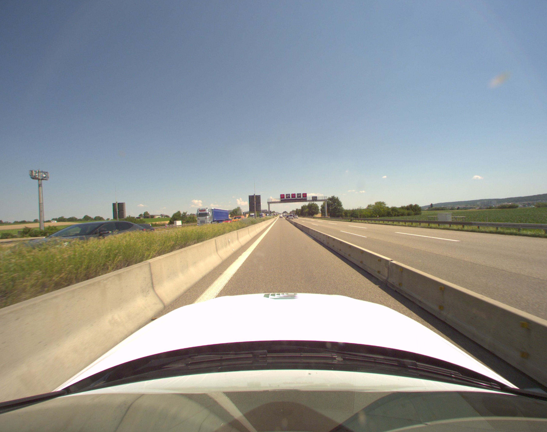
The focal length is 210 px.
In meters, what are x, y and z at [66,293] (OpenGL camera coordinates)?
(-2.11, -0.78, -2.16)

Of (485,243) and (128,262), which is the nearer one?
(128,262)

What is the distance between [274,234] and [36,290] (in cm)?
1521

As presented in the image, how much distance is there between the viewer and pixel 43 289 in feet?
7.40

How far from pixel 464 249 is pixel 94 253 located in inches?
476

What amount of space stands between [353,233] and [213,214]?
34.2m

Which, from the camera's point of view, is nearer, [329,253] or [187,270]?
[187,270]

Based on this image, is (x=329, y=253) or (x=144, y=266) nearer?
(x=144, y=266)

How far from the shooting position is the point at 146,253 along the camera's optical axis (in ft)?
13.5

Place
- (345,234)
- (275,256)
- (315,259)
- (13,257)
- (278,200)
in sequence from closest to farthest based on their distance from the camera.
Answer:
(13,257), (315,259), (275,256), (345,234), (278,200)

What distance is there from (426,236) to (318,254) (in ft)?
32.5

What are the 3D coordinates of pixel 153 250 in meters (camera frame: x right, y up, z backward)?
(-2.61, -0.73, -4.57)

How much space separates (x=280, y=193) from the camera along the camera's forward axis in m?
71.0

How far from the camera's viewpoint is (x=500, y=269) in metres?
5.34

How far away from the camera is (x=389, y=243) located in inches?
416

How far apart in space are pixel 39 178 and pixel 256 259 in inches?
4382

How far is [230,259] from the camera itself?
7493 mm

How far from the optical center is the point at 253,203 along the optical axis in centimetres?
3204

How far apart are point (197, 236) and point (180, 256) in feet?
8.35

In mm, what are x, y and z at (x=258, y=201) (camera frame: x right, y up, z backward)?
(-2360, 2315, -32044)

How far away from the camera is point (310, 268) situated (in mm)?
5909

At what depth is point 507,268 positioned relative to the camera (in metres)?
5.44

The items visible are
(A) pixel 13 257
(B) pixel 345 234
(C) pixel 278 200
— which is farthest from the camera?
(C) pixel 278 200
